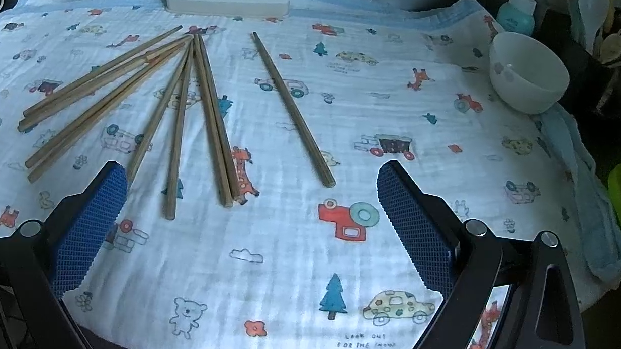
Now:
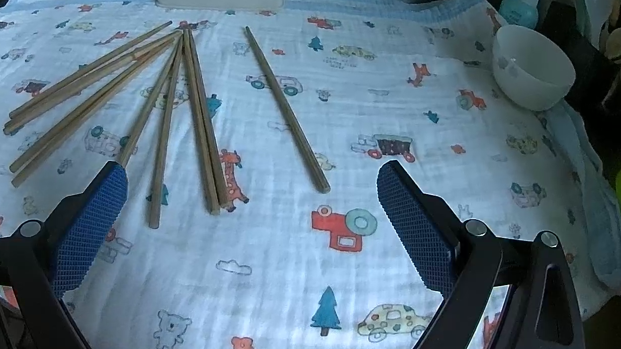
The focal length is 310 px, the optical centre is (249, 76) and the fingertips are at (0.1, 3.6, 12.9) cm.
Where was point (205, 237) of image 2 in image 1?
[218, 228]
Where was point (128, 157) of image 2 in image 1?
[143, 154]
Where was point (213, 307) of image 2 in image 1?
[227, 293]
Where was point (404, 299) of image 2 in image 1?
[405, 286]
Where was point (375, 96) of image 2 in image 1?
[376, 99]
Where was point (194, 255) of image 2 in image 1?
[208, 245]
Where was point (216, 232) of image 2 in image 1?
[229, 224]
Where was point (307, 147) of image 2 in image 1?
[314, 145]
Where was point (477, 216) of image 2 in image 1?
[475, 213]
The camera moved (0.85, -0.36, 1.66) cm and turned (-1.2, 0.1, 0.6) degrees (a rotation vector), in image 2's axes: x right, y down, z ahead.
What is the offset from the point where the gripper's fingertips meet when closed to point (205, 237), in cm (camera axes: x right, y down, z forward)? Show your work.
In image 1: (218, 228)
Lens distortion: too large to triangulate
Estimated depth ≈ 18.2 cm
Right of the camera ≈ -2.9 cm
Down from the camera ≈ 10.5 cm
Offset = (right, down, depth) - fingertips = (-2.9, 10.5, 18.2) - (0.1, 3.6, 12.9) = (-3.0, 6.9, 5.3) cm
Is that point where the fingertips would close? no
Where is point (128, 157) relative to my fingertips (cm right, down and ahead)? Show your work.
In image 1: (143, 154)
Lens distortion: too large to triangulate
Estimated depth ≈ 23.0 cm
Right of the camera ≈ -9.7 cm
Down from the camera ≈ 6.5 cm
Offset = (right, down, depth) - fingertips = (-9.7, 6.5, 23.0) - (0.1, 3.6, 12.9) = (-9.8, 2.9, 10.1) cm
Is that point where the fingertips would close? no
